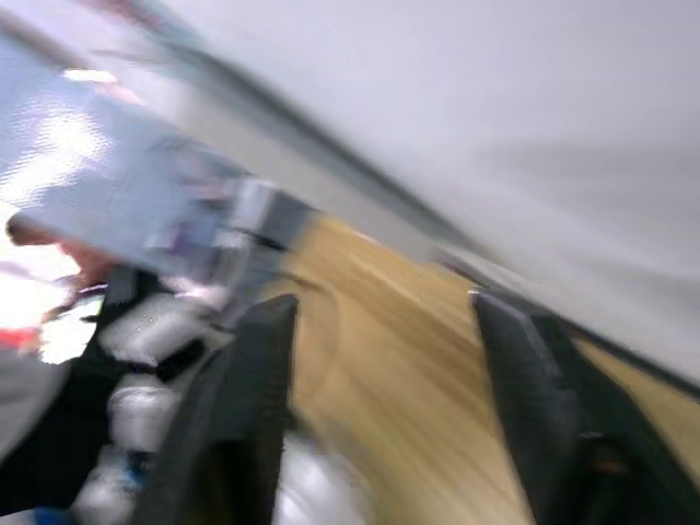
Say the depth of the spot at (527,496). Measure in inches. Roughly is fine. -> Its depth is about 3 in.
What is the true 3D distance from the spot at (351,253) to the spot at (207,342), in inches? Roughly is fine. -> About 13 in, straight-line.
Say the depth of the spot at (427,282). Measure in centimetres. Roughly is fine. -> Roughly 47 cm.
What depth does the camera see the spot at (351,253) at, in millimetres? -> Approximately 590 mm.
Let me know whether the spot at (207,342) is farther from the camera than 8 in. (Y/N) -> Y.
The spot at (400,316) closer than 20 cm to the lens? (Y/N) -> N.
